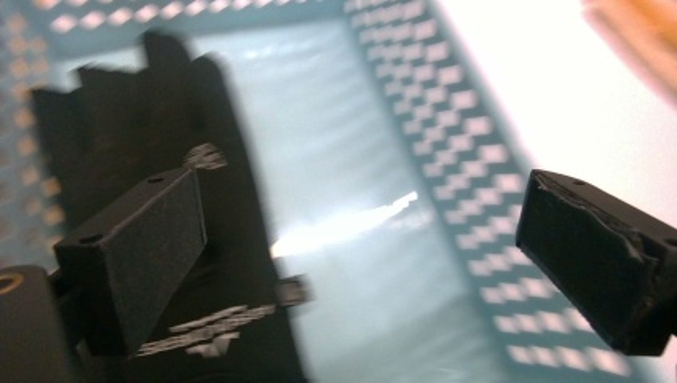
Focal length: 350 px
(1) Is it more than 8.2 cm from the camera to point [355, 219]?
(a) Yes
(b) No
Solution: (a)
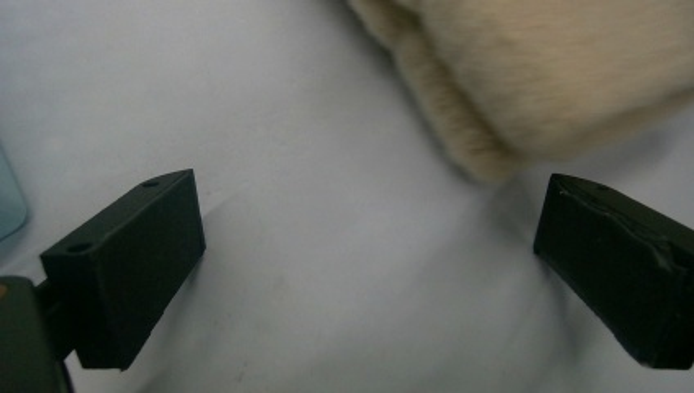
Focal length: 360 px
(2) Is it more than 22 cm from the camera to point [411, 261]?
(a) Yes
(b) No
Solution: (b)
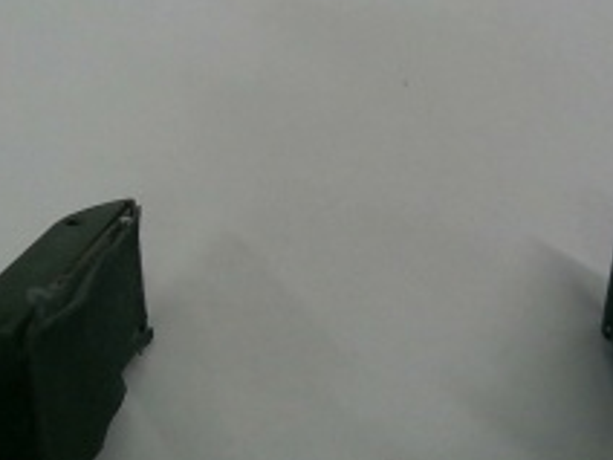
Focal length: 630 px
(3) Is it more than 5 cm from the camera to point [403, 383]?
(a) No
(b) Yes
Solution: (b)
